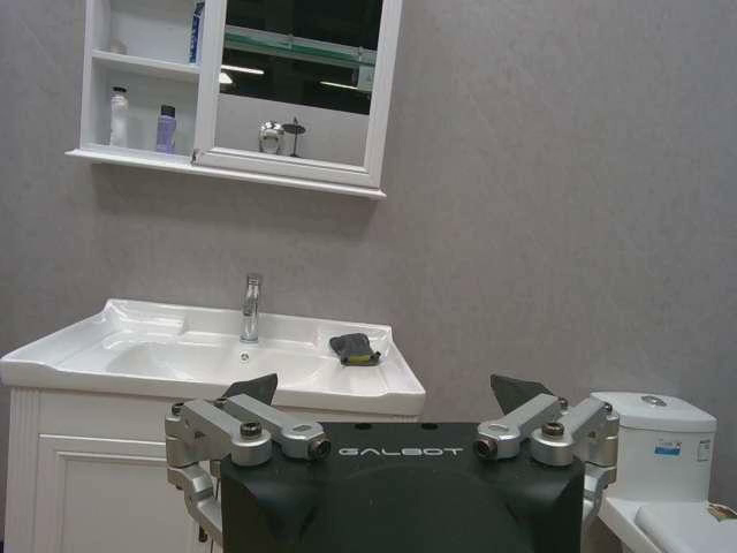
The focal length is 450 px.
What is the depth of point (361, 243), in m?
1.238
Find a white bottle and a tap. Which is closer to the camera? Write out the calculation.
White bottle: at (119, 103), depth ≈ 105.7 cm
Tap: at (249, 336), depth ≈ 117.5 cm
Comparison: 105.7 < 117.5
Closer to the camera: white bottle
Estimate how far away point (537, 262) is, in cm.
128.9
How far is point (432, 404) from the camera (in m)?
1.318
